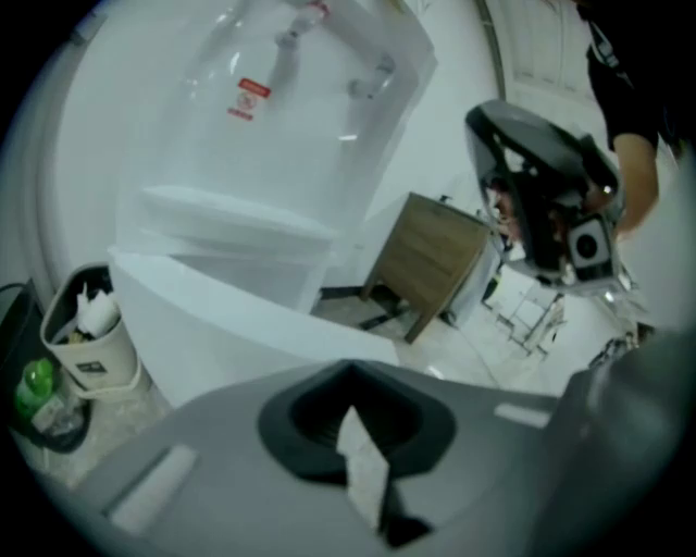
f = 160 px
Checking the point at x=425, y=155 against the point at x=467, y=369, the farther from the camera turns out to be the point at x=467, y=369.
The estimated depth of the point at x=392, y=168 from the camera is 70.2 centimeters.
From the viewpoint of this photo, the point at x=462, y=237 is 70.1 centimeters away.
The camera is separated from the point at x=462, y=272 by 71.1 centimeters.
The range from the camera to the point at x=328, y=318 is 82.9 centimeters.
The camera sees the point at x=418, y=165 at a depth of 80.5 centimeters.
